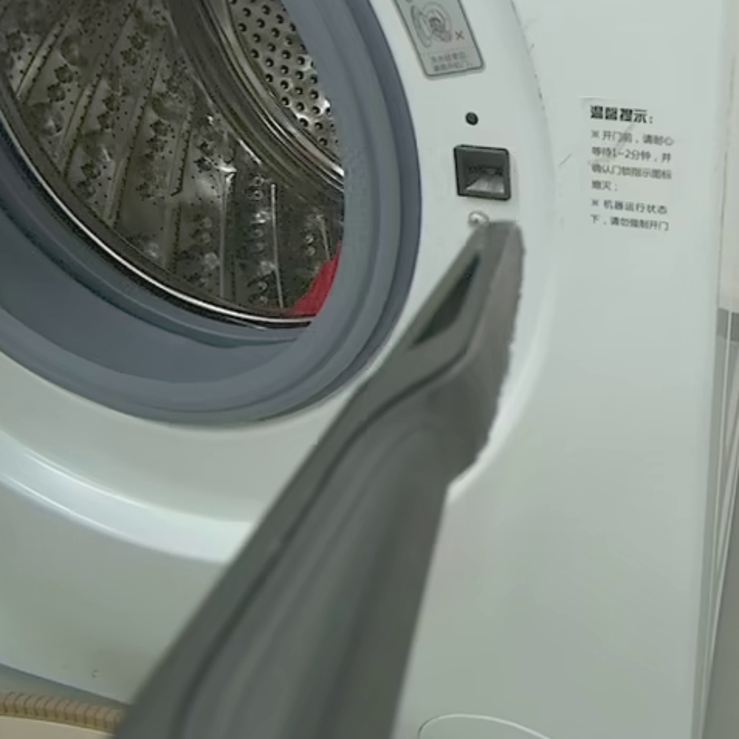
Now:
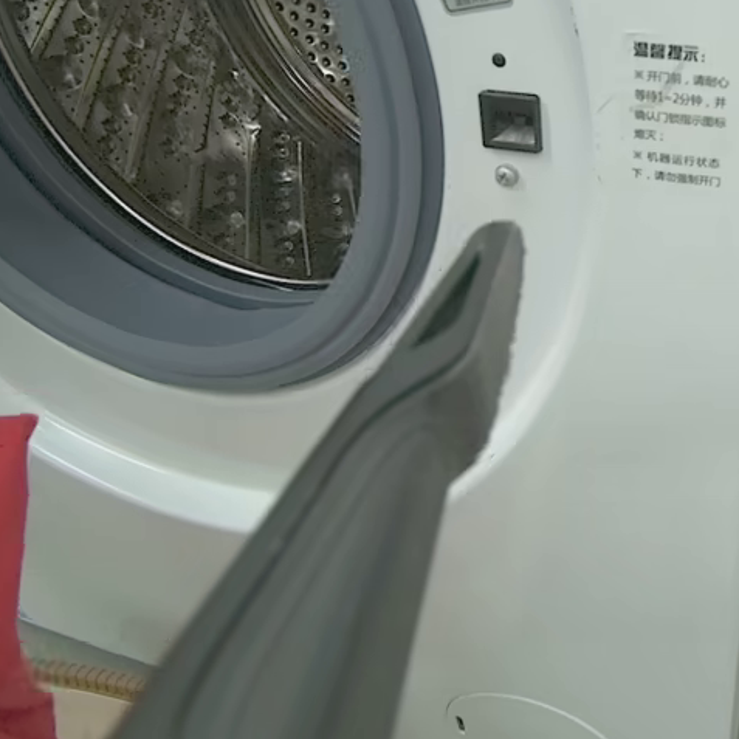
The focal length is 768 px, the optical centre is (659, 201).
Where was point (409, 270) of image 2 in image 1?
[387, 308]
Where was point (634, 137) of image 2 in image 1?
[592, 187]
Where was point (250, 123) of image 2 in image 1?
[225, 166]
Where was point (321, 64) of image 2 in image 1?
[295, 109]
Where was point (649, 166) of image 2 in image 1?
[605, 212]
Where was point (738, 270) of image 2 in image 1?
[686, 304]
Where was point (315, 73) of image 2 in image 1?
[289, 118]
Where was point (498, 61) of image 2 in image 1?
[471, 119]
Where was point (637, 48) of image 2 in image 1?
[593, 111]
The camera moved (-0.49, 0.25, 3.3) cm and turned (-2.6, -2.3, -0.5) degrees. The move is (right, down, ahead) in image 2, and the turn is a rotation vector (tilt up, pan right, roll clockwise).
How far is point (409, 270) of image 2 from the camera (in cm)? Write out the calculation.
Match in image 1: (387, 308)
Lens distortion: small
Corrected for the turn = (387, 308) rotated by (2.6, 2.3, 0.5) degrees = (422, 269)
Shift in x = 422 - 409 = 13 px
Pixels from centre = 422 - 659 = -237 px
Depth = (focal length * move right - pixels from centre * move ahead) / shift = (768 * (-0.49) - (-237) * 3.3) / 13 = (-376.32 - (-782.1)) / 13 = 405.78 / 13 = 31.2 cm
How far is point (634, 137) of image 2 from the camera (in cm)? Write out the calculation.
Match in image 1: (592, 187)
Lens distortion: small
Corrected for the turn = (592, 187) rotated by (2.6, 2.3, 0.5) degrees = (623, 152)
Shift in y = 152 - 137 = 15 px
Pixels from centre = 152 - 201 = -49 px
Depth = (focal length * move down - pixels from centre * move ahead) / shift = (768 * 0.25 - (-49) * 3.3) / 15 = (192 - (-161.7)) / 15 = 353.7 / 15 = 23.6 cm
